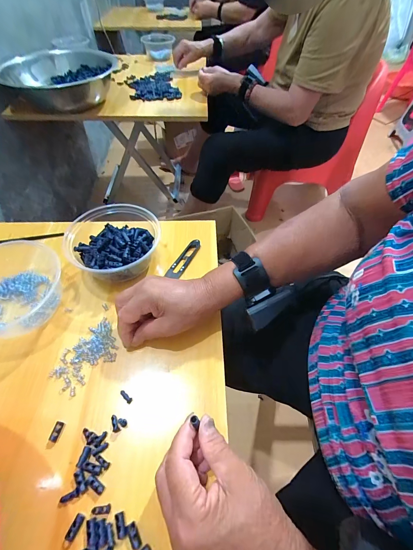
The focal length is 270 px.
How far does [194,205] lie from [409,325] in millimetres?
1084

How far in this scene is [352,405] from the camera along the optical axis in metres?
0.244

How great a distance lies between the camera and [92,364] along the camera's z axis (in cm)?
33.0

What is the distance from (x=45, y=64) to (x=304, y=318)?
965mm

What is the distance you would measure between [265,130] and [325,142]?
0.792ft

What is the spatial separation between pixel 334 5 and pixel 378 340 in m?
0.805

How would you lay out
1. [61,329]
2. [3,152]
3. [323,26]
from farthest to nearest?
[3,152], [323,26], [61,329]

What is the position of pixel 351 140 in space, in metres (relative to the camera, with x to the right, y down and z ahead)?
(0.528, -0.489, 0.968)

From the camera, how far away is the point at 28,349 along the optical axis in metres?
0.343

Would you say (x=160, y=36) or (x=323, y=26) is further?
(x=160, y=36)

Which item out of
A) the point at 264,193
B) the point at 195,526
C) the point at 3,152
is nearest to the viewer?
the point at 195,526

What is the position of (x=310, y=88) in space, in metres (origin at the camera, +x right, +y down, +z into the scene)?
(0.290, -0.518, 0.738)

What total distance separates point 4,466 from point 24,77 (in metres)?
0.922

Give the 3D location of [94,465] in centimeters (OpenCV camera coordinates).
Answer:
(-11.3, 19.2, 26.7)

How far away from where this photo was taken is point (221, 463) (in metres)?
0.224

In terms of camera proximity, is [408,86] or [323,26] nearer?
[323,26]

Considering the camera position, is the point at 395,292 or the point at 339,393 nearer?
the point at 395,292

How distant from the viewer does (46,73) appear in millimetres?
771

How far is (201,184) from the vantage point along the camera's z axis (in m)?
0.950

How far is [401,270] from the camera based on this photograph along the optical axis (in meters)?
0.197

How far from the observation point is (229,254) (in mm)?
1036

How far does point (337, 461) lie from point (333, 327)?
0.133m

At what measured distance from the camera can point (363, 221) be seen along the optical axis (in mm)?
304
